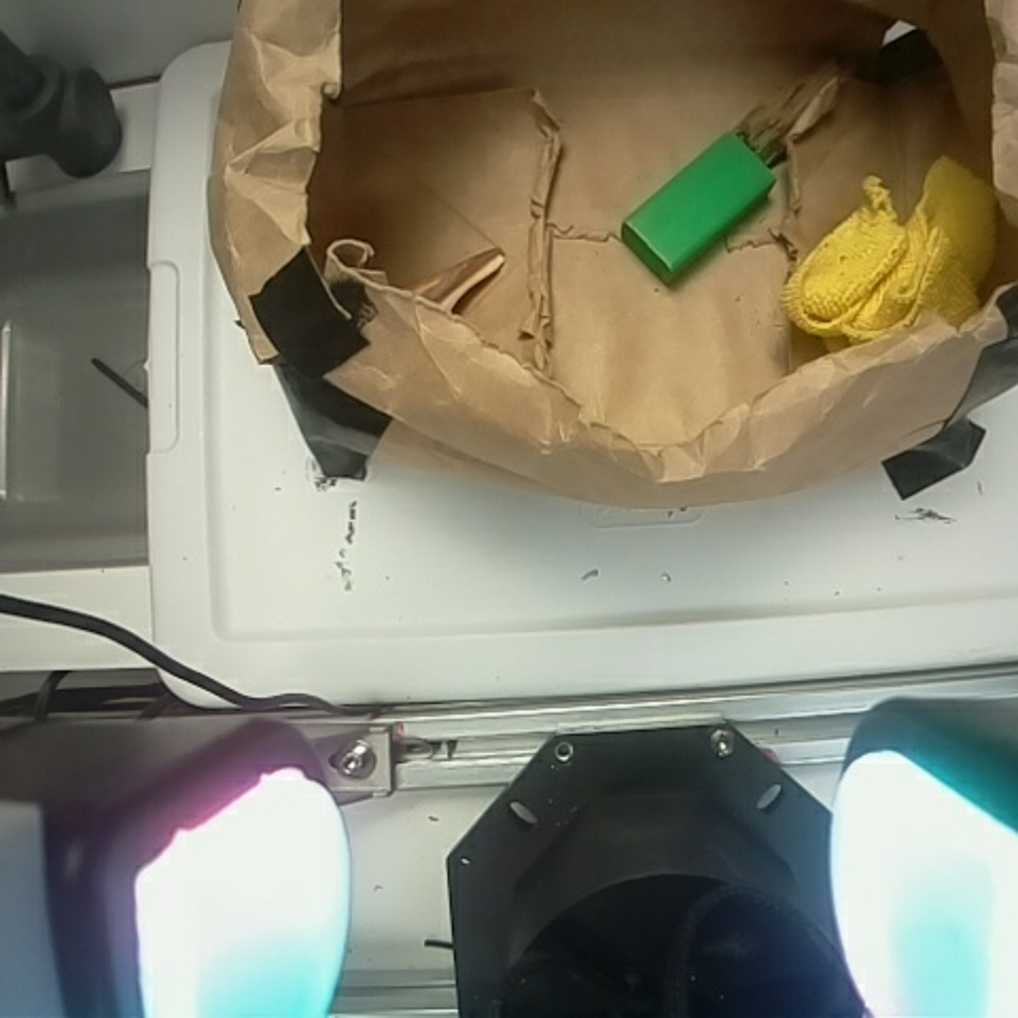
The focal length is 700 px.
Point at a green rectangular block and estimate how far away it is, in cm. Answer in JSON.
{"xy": [713, 191], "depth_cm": 27.8}
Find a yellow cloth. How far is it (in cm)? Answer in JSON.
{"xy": [874, 274], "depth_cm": 24.7}
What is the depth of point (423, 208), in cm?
29.3
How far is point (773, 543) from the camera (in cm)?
28.3
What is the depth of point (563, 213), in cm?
29.4
